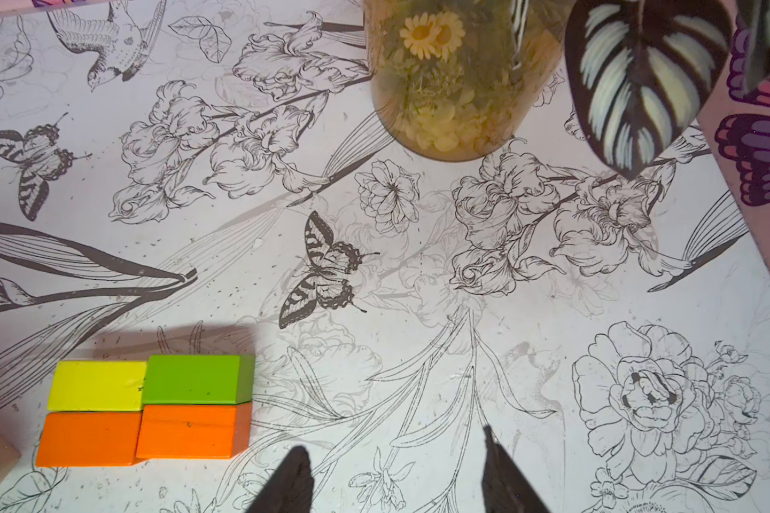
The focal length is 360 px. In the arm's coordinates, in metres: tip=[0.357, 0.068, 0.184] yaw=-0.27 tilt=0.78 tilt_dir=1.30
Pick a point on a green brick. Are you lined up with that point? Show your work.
Green brick: pixel (182, 378)
Where the gripper would land if lowered straight down: (398, 417)
Gap right in the picture ~ -0.143 m
Gap up in the picture ~ 0.024 m
Picture right, in the arm's axes = (cos(yaw), sin(yaw)) = (cos(-0.27), sin(-0.27)) = (0.964, -0.267)
Picture up, in the arm's axes = (-sin(yaw), cos(yaw)) = (0.267, 0.964)
Move = gap right * picture right + gap up * picture up = -0.143 * (0.964, -0.267) + 0.024 * (0.267, 0.964) = (-0.131, 0.061) m
Goal = tip + move = (0.357, 0.068) + (-0.131, 0.061) = (0.226, 0.129) m
Distance to move = sqrt((-0.131)**2 + 0.061**2) = 0.145 m
Lined up (within 0.02 m)? 0.145 >= 0.02, so no
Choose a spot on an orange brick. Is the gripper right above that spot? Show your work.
Orange brick: pixel (93, 438)
Where the gripper would land if lowered straight down: (398, 417)
Gap right in the picture ~ -0.193 m
Gap up in the picture ~ -0.011 m
Picture right, in the arm's axes = (cos(yaw), sin(yaw)) = (cos(-0.27), sin(-0.27)) = (0.964, -0.267)
Picture up, in the arm's axes = (-sin(yaw), cos(yaw)) = (0.267, 0.964)
Move = gap right * picture right + gap up * picture up = -0.193 * (0.964, -0.267) + (-0.011) * (0.267, 0.964) = (-0.189, 0.041) m
Goal = tip + move = (0.357, 0.068) + (-0.189, 0.041) = (0.168, 0.109) m
Distance to move = sqrt((-0.189)**2 + 0.041**2) = 0.193 m
Lined up (within 0.02 m)? 0.193 >= 0.02, so no
